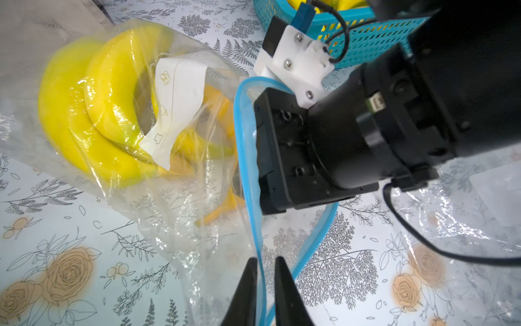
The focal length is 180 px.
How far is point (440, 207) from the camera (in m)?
0.225
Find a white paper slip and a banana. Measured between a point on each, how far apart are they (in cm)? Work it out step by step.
White paper slip: pixel (180, 74), depth ≈ 14.5 cm
Banana: pixel (85, 148), depth ≈ 14.7 cm
Offset across the image ≈ 9.5 cm
Depth offset = 14.7 − 14.5 = 0.2 cm
Total distance = √(offset across the image² + depth offset²) = √(9.5² + 0.2²) = 9.5 cm
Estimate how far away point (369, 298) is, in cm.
18.3
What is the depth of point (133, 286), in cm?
17.2
